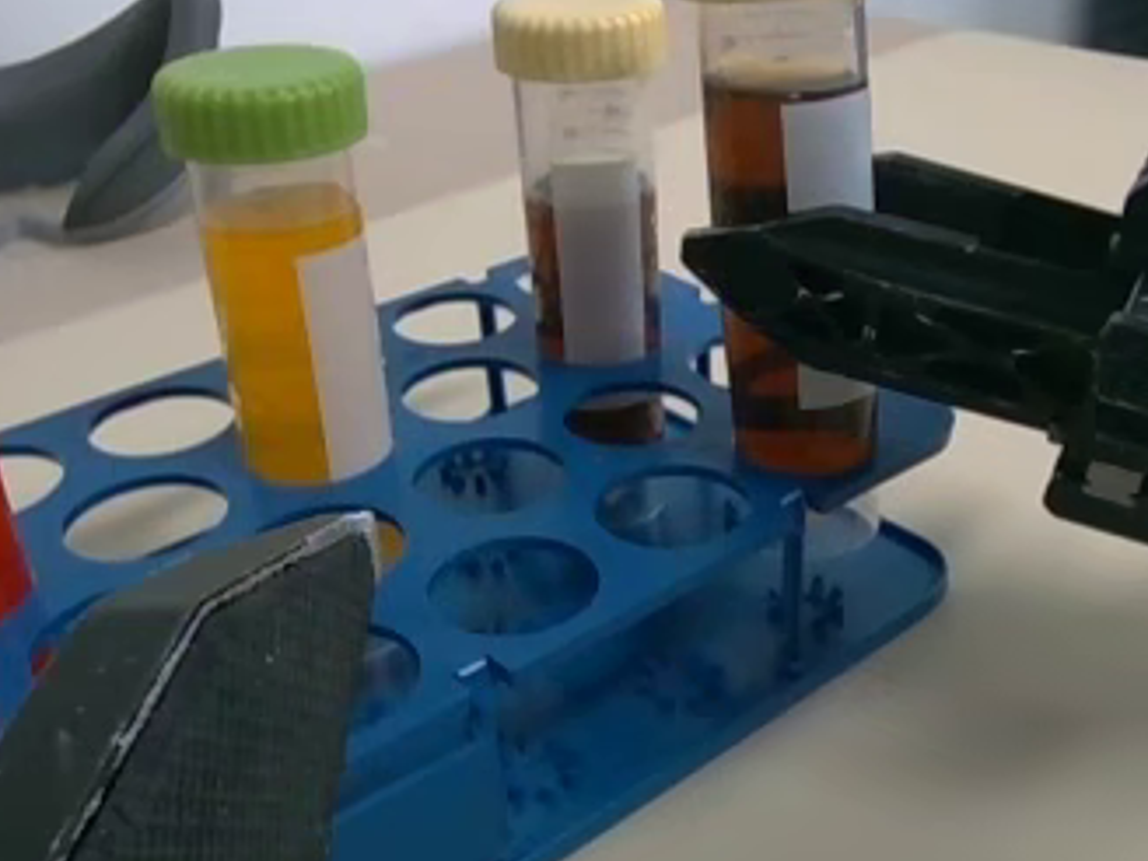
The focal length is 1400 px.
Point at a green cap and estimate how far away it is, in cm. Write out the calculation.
Position in the image: (246, 103)
Edge pixels: (155, 105), (365, 105)
Size in pixels = 365 − 155 = 210 px
Physical size ≈ 3.3 cm
Distance from the camera = focal length × physical size / size in pixels = 1400 × 3.3 / 210 = 22.0 cm
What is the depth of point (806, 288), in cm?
23.2
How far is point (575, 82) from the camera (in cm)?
26.5
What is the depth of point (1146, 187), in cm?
21.1
